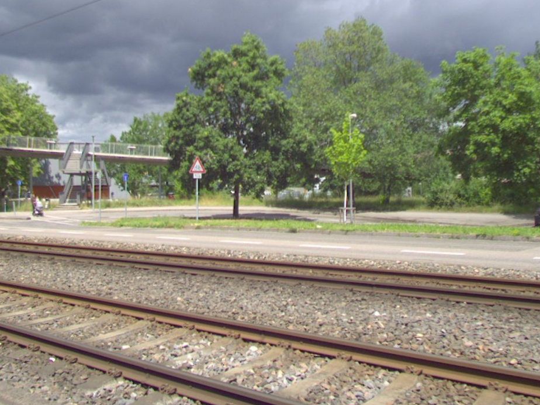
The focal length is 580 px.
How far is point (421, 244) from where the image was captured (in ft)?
54.7

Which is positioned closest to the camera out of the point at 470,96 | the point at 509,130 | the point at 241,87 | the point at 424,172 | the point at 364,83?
the point at 509,130

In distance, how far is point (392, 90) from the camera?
44.9 metres

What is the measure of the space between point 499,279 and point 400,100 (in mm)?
37661

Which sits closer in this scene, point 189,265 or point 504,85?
point 189,265

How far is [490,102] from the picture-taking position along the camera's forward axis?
2102 cm

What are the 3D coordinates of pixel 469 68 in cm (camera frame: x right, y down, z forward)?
(715, -468, 2134)

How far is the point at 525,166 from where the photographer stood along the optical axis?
2060cm

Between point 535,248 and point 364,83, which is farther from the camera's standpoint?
point 364,83

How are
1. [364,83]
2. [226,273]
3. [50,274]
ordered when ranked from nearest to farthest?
1. [226,273]
2. [50,274]
3. [364,83]

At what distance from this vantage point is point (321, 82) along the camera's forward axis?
44723 mm

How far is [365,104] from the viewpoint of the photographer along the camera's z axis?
142ft

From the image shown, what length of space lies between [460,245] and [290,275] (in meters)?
8.81

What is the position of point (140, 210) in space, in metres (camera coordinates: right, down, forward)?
(-11.30, 0.63, 50.22)

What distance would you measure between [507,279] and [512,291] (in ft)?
0.90

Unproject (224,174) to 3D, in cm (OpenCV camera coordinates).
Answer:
(-278, -167, 3527)

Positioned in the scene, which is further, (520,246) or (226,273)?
(520,246)

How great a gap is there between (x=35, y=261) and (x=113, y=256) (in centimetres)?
185

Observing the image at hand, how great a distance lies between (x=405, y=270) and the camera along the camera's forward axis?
9.90 meters

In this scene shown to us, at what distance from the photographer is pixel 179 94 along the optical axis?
36.3 m

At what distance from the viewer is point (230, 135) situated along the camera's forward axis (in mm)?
38583

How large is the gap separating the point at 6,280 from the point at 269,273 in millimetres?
4720

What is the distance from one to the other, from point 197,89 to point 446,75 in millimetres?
18985
